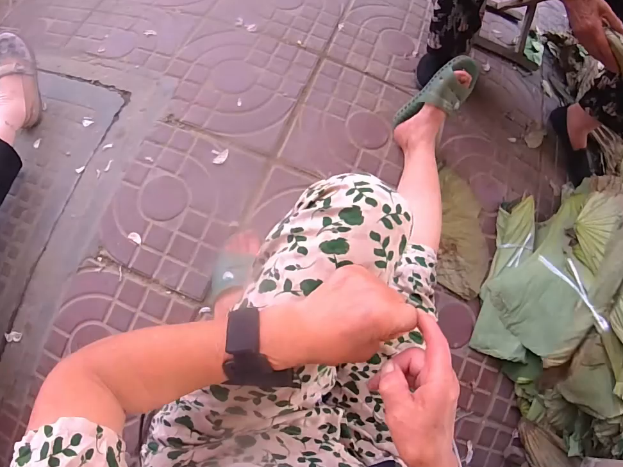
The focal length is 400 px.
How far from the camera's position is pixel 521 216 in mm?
818

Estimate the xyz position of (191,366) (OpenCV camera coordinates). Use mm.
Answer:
(-93, 104, 287)

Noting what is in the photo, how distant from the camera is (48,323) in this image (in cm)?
61.2

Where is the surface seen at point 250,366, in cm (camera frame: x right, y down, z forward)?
(-4.7, 10.4, 29.4)

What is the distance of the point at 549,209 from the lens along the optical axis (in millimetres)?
956

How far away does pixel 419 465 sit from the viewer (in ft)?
0.90

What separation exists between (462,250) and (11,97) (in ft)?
3.32

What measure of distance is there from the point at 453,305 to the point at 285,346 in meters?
0.57

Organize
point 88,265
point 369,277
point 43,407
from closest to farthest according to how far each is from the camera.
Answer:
point 43,407 → point 369,277 → point 88,265

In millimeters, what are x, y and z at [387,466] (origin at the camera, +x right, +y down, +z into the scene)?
(80, 218, 324)

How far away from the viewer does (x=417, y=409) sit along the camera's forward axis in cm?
29.0

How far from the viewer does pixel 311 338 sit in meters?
0.30

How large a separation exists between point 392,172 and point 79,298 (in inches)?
26.68

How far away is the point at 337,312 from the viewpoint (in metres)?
0.32

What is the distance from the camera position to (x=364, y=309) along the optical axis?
317 millimetres

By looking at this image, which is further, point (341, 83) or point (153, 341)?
point (341, 83)

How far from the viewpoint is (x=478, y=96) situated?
0.98 meters

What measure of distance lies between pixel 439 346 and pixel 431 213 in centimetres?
39.9

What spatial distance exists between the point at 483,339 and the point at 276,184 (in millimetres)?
536

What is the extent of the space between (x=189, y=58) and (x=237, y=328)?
73.7 centimetres

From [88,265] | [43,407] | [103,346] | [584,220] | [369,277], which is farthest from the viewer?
[584,220]

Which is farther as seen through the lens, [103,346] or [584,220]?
[584,220]

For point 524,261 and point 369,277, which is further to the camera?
point 524,261
